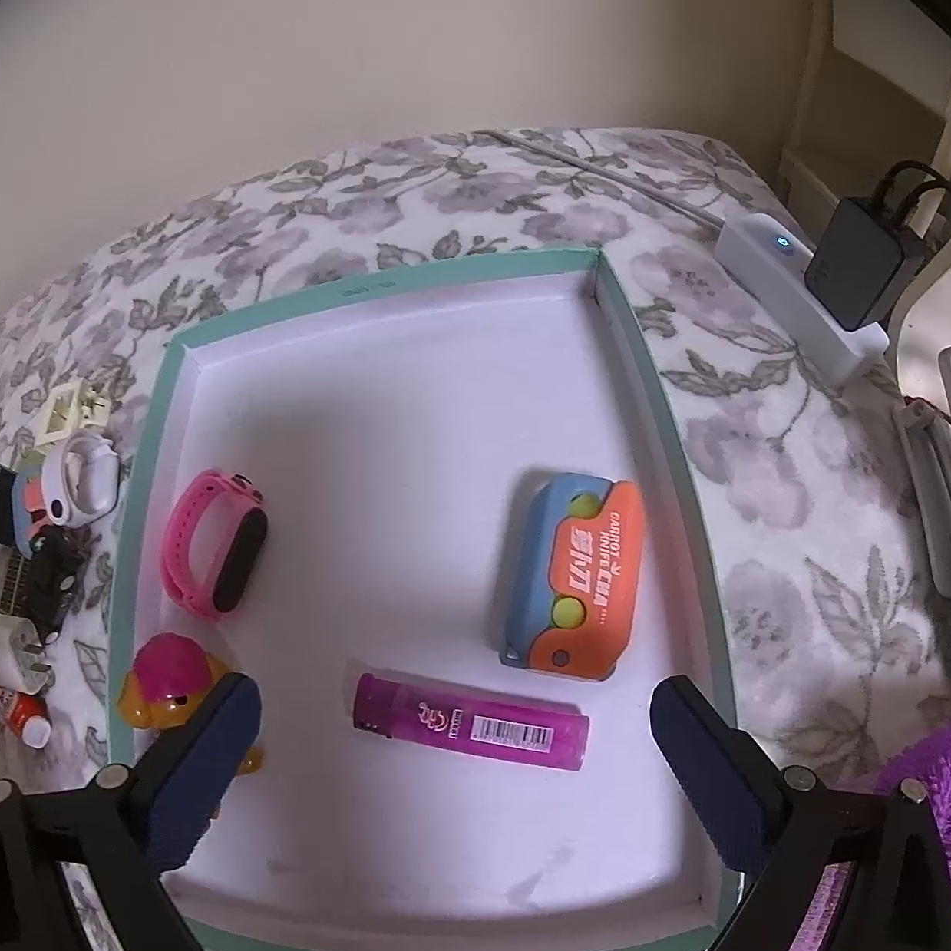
If one arm comes in from the left edge of the photo and another from the right, which arm is nearer to the pink watch, left or right?
left
Sweeping your eyes across this photo in one direction, from which side, left or right, should you start so that the purple lighter is seen before the white power strip?
left
Going by the picture, should the pink watch be shifted left or right to make it less off-centre?
right
After a left-right mirror of this image, would the white power strip sit in the left or right half?
left
